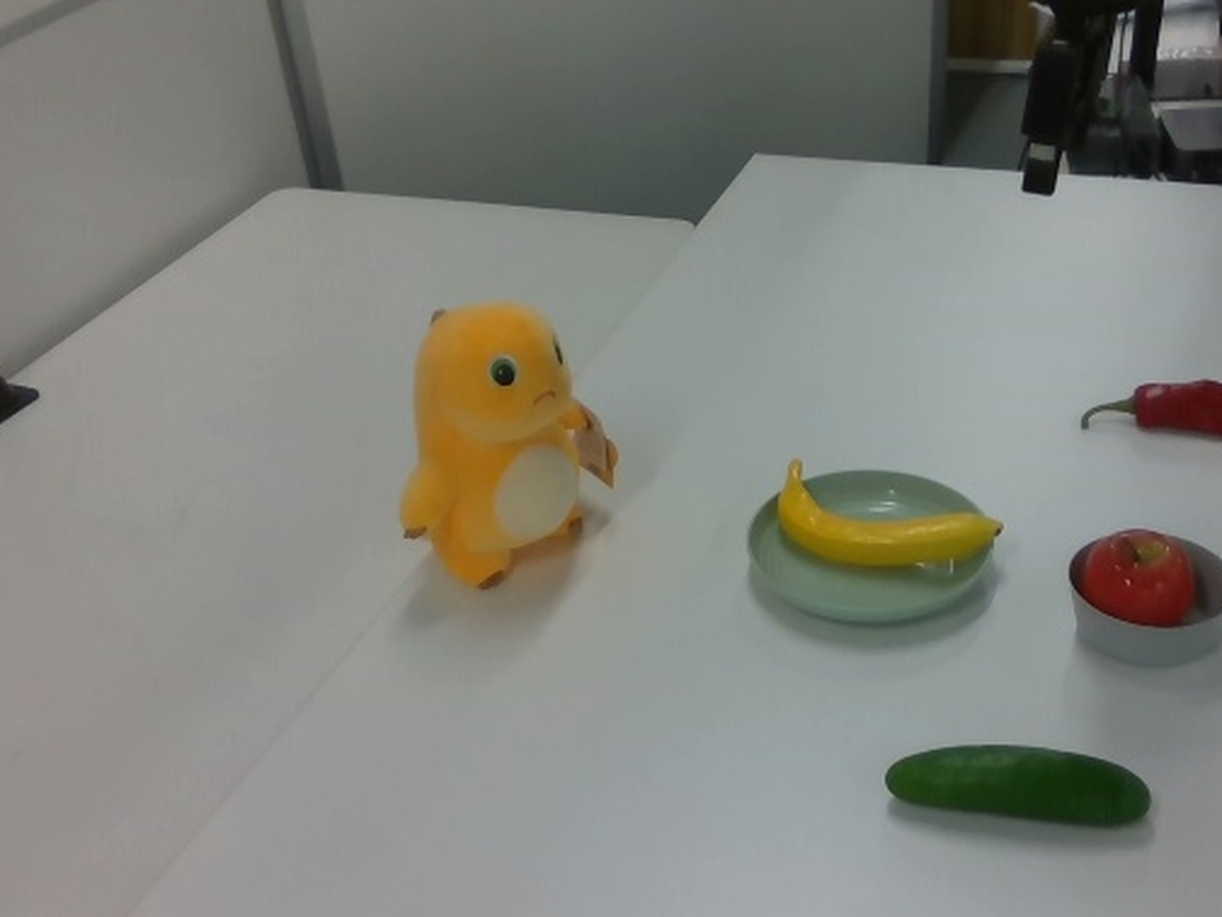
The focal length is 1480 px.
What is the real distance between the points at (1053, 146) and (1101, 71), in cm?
8.7
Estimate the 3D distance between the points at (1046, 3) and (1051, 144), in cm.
8.7
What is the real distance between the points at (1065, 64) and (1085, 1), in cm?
4.5
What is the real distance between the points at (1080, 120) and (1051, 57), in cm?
13.3
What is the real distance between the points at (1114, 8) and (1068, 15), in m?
0.028
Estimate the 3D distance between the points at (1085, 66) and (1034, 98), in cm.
5.1
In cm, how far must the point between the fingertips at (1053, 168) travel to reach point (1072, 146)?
4.3
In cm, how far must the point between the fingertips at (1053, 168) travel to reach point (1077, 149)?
4.4
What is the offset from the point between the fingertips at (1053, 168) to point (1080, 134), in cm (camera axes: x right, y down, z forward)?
2.5, -3.0, 2.3
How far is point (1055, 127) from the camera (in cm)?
94.8
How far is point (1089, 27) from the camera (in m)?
0.953
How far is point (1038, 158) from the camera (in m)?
0.981
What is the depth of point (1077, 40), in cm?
94.7
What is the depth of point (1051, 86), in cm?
93.8
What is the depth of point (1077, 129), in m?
1.058
